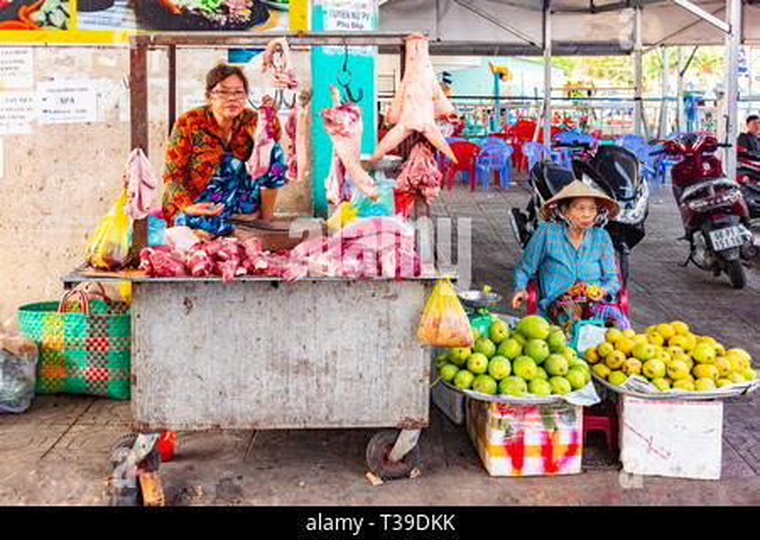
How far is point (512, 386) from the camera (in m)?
3.838
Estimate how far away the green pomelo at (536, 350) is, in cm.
402.0
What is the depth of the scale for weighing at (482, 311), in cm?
475.8
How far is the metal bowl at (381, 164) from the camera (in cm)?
435.4
